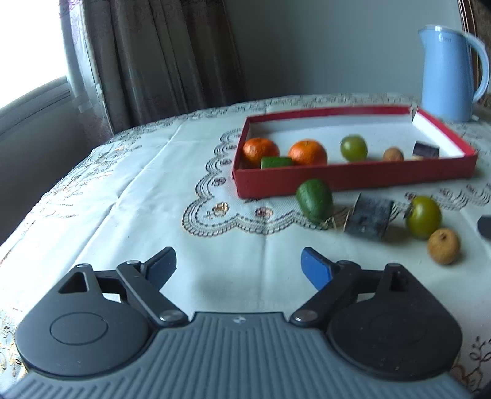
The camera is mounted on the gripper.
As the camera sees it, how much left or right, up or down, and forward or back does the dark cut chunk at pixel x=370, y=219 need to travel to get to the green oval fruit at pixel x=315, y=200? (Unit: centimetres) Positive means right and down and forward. [-3.4, -1.4, 3.3]
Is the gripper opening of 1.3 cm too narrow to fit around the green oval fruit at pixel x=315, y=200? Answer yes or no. Yes
